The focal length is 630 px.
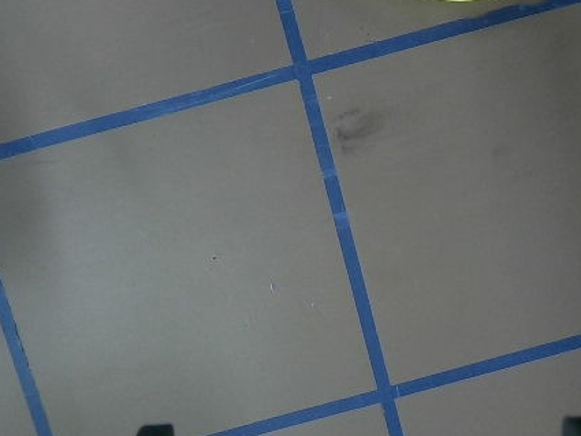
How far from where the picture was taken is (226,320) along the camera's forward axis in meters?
0.454

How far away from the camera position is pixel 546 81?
42.6 cm

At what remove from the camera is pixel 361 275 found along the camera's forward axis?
448 mm

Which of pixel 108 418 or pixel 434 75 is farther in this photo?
pixel 108 418

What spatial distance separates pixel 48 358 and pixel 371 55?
1.018 feet

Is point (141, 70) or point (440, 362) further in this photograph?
point (440, 362)

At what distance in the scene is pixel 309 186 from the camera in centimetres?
43.9

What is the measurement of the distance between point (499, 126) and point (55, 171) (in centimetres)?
30.7

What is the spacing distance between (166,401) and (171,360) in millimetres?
31

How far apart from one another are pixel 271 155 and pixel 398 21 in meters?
0.125

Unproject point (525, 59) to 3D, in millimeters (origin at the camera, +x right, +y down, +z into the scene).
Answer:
(161, -109, 424)

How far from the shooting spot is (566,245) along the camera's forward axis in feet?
1.459

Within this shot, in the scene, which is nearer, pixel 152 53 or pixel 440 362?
pixel 152 53

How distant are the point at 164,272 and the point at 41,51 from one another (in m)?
0.170

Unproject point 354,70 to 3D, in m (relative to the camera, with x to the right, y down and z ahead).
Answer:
(0.044, -0.101, 0.426)

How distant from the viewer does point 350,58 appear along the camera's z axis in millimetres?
425

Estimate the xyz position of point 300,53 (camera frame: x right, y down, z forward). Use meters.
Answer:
(0.007, -0.111, 0.425)

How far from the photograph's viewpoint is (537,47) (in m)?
0.423

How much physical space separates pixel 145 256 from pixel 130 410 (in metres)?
0.114

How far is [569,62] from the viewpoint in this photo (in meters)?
0.424

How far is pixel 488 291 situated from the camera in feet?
1.476
